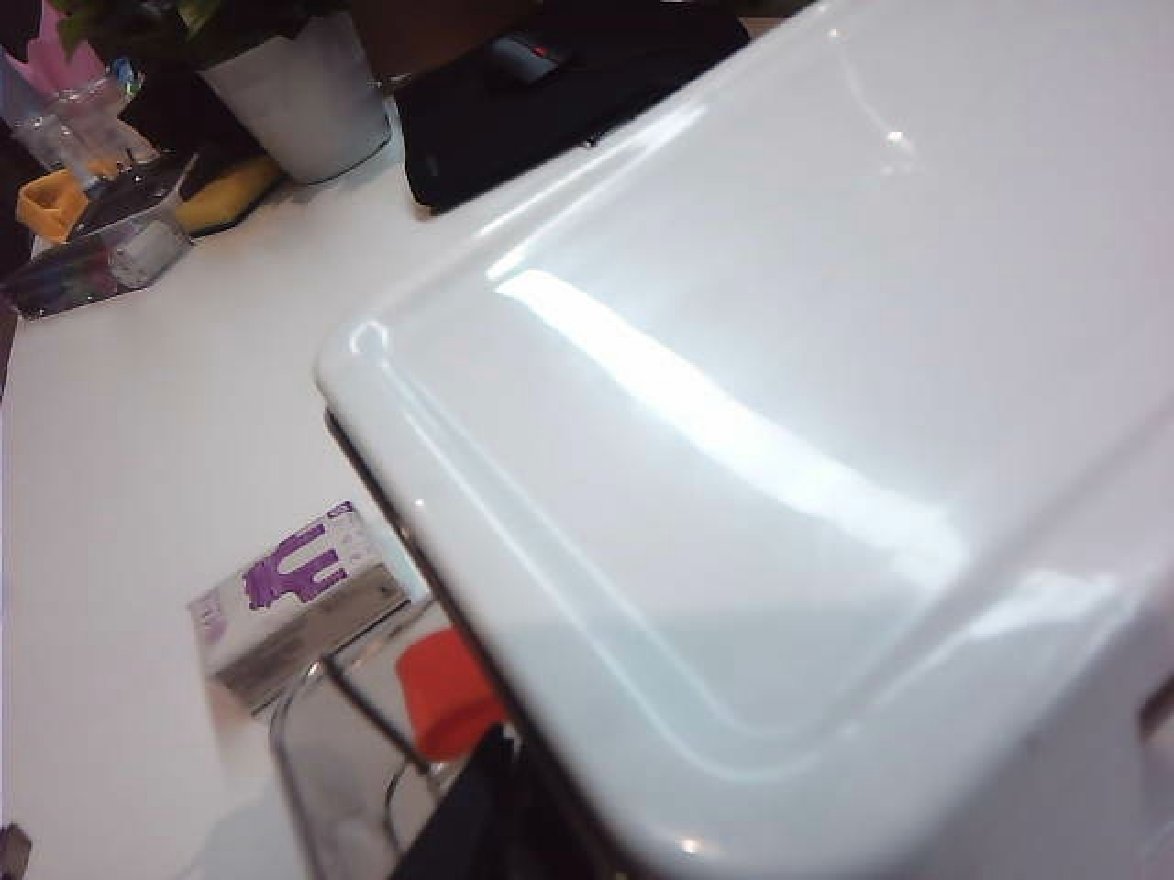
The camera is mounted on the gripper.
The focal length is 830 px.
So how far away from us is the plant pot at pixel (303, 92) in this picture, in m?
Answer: 0.791 m
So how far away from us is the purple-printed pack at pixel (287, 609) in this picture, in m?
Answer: 0.310 m
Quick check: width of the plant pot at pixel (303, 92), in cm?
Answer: 13.0 cm
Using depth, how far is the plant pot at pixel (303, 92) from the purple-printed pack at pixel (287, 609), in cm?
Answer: 64.0 cm
